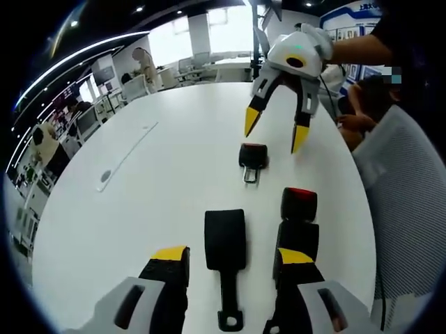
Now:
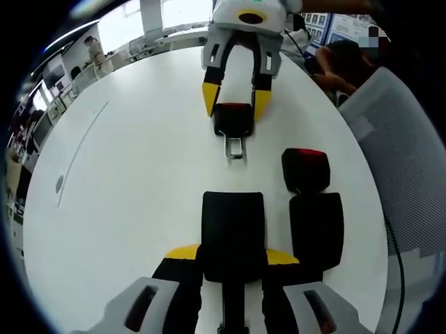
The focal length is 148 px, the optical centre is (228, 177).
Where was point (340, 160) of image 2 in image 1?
[339, 200]
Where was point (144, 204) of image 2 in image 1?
[177, 205]
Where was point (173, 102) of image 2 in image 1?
[212, 135]
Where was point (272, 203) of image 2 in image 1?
[267, 224]
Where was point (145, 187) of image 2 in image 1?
[181, 194]
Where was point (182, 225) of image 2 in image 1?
[199, 224]
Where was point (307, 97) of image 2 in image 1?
[325, 142]
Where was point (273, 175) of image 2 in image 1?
[273, 204]
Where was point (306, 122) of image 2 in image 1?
[316, 165]
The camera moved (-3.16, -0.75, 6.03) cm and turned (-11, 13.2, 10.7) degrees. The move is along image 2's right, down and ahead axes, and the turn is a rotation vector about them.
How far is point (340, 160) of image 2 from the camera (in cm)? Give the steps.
Same point in image 1: (339, 200)
Lens distortion: too large to triangulate
Estimated depth ≈ 17.7 cm
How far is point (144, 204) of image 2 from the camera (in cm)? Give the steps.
Same point in image 1: (177, 205)
Lens distortion: too large to triangulate
Estimated depth ≈ 14.3 cm
